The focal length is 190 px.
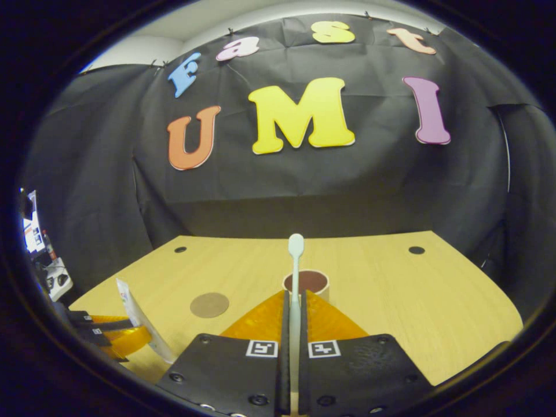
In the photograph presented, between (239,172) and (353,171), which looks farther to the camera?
(239,172)

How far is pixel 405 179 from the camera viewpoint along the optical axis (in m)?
0.48

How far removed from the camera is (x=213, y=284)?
1.390ft

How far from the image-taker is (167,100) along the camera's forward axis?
0.69 metres

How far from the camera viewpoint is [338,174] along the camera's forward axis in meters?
0.55

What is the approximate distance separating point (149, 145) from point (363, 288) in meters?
1.10

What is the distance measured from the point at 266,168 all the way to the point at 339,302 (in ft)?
1.68

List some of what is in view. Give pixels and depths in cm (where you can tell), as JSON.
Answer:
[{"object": "tube", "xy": [140, 321]}, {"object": "coaster", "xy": [209, 304], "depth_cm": 34.2}, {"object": "pale toothbrush", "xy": [295, 272]}]

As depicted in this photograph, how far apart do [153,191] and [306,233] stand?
0.78 metres

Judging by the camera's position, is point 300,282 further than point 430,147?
No

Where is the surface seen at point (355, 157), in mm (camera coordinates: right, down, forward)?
(238, -185, 524)

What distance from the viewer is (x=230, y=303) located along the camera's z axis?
34.8 cm

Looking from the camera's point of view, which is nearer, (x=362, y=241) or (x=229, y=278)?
(x=229, y=278)

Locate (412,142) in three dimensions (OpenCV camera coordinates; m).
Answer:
(0.418, -0.247, 0.439)

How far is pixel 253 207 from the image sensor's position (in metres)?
0.66

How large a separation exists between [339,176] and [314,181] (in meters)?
0.08

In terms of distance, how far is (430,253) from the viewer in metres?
0.38

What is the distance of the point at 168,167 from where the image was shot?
29.24 inches
